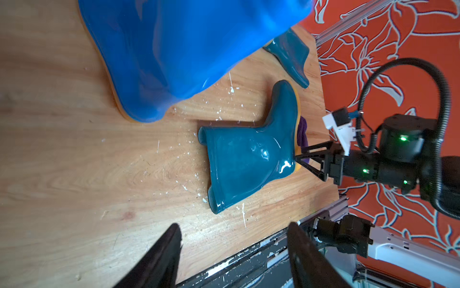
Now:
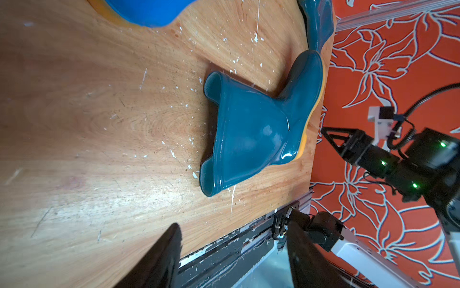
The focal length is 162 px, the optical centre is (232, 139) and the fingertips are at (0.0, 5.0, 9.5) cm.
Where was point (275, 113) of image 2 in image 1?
[261, 138]
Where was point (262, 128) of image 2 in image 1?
[250, 152]
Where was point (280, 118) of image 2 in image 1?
[266, 140]
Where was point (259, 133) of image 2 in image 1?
[249, 157]
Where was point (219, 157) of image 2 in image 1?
[217, 183]
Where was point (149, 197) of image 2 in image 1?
[174, 220]
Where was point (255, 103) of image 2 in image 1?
[238, 136]
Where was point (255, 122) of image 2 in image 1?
[242, 150]
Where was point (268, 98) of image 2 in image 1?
[250, 129]
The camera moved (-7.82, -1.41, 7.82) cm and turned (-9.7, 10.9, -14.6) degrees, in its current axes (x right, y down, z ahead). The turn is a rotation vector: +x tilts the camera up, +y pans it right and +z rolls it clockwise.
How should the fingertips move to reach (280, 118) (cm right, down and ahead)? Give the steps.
Same point in image 1: (266, 140)
Lens distortion: small
With the camera's turn undone = (266, 140) rotated by (9.7, -10.9, 14.6) degrees = (237, 117)
Disparity in x = 237 - 280 = -43 px
Pixels from centre = 237 - 232 = 5 px
Depth = (focal length * move right - pixels from centre * move ahead) / disparity = (162 * (-7.82) - 5 * 7.82) / (-43) = (-1266.84 - 39.1) / (-43) = -1305.94 / (-43) = 30.4 cm
Right of the camera ≈ 9.0 cm
Down from the camera ≈ -3.7 cm
Offset = (right, down, depth) - fingertips = (9.0, -3.7, 30.4) - (0.0, 5.0, 9.5) = (9.0, -8.7, 20.9) cm
Would the fingertips close on that exact spot? no
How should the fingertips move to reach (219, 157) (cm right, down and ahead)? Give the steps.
Same point in image 1: (217, 183)
Lens distortion: small
With the camera's turn undone = (217, 183) rotated by (9.7, -10.9, 14.6) degrees = (179, 147)
Disparity in x = 179 - 219 = -40 px
Pixels from centre = 179 - 232 = -53 px
Depth = (focal length * move right - pixels from centre * move ahead) / disparity = (162 * (-7.82) - (-53) * 7.82) / (-40) = (-1266.84 - (-414.46)) / (-40) = -852.38 / (-40) = 21.3 cm
Right of the camera = (x - centre x) * depth / focal length = (219 - 232) * 21.3 / 162 = -1.7 cm
Down from the camera = (y - centre y) * depth / focal length = (157 - 139) * 21.3 / 162 = 2.4 cm
Offset = (right, down, depth) - fingertips = (-1.7, 2.4, 21.3) - (0.0, 5.0, 9.5) = (-1.7, -2.6, 11.8) cm
Would the fingertips close on that exact spot? no
